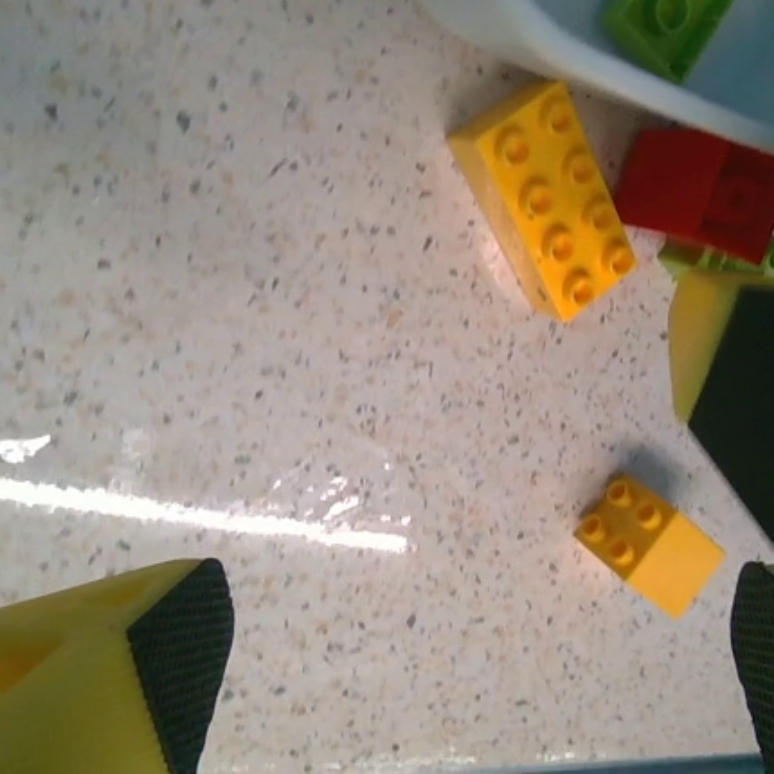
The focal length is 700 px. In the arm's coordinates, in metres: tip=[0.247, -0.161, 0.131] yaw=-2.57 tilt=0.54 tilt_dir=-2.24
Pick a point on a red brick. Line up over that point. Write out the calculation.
Red brick: pixel (706, 195)
Going straight down, the gripper lands at: (268, 352)
Offset right in the image ≈ 0.116 m
Offset up in the image ≈ 0.040 m
Image right, in the arm's axes = (cos(yaw), sin(yaw)) = (cos(-2.57), sin(-2.57)) = (-0.841, -0.541)
Image up, in the arm's axes = (-sin(yaw), cos(yaw)) = (0.541, -0.841)
Move = offset right × image right + offset up × image up = 0.116 × (-0.841, -0.541) + 0.040 × (0.541, -0.841) = (-0.076, -0.096) m
New position = tip + move = (0.247, -0.161) + (-0.076, -0.096) = (0.171, -0.257) m
Distance to move = √((-0.076)² + (-0.096)²) = 0.122 m
Lined up to begin with (within 0.02 m)? 0.122 ≥ 0.02, so no
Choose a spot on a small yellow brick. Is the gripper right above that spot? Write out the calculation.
Small yellow brick: pixel (648, 540)
Going straight down, the gripper lands at: (268, 352)
Offset right in the image ≈ 0.116 m
Offset up in the image ≈ -0.080 m
Image right, in the arm's axes = (cos(yaw), sin(yaw)) = (cos(-2.57), sin(-2.57)) = (-0.841, -0.541)
Image up, in the arm's axes = (-sin(yaw), cos(yaw)) = (0.541, -0.841)
Move = offset right × image right + offset up × image up = 0.116 × (-0.841, -0.541) + (-0.080) × (0.541, -0.841) = (-0.141, 0.005) m
New position = tip + move = (0.247, -0.161) + (-0.141, 0.005) = (0.106, -0.156) m
Distance to move = √((-0.141)² + 0.005²) = 0.141 m
Lined up (within 0.02 m)? 0.141 ≥ 0.02, so no
